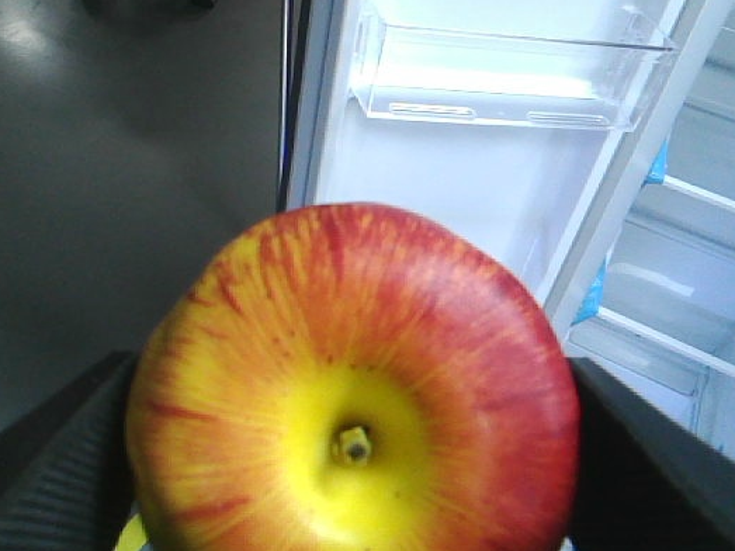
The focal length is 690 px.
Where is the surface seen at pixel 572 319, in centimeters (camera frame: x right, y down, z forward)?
(28.5, 6.1, 98.5)

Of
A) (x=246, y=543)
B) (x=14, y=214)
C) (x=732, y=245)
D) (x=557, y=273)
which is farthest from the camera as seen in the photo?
(x=14, y=214)

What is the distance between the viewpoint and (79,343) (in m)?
1.687

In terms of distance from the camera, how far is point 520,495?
0.093 m

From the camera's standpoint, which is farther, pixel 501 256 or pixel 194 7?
pixel 194 7

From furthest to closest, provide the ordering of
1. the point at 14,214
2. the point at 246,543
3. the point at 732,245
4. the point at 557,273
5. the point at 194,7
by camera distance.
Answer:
the point at 194,7 > the point at 14,214 > the point at 732,245 > the point at 557,273 > the point at 246,543

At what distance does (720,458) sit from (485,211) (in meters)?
0.744

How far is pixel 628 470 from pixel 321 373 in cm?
4.1

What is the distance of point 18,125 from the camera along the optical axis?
7.660 ft

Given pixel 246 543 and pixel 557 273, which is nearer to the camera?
pixel 246 543

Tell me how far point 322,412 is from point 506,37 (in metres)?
0.533

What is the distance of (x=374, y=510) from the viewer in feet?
0.303

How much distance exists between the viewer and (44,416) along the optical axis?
0.091 metres

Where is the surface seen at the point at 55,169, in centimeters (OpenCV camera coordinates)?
(-98.7, -33.7, 218.5)

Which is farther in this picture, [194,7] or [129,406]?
[194,7]

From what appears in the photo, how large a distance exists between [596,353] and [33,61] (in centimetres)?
237.1

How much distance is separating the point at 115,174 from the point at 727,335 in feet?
5.796

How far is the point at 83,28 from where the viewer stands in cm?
292.1

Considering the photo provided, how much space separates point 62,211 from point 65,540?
2.144 m

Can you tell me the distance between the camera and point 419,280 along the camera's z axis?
0.097 metres

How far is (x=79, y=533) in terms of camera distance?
0.091 metres

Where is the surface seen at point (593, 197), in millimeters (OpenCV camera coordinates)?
(267, -93, 829)

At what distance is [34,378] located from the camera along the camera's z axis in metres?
1.595
